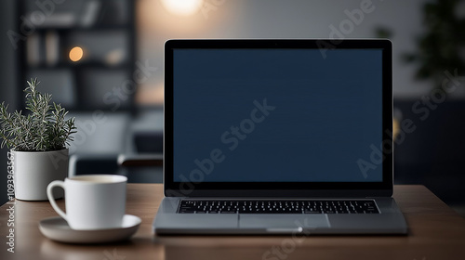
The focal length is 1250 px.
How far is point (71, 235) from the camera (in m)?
1.56
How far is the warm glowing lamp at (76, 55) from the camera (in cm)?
409.4
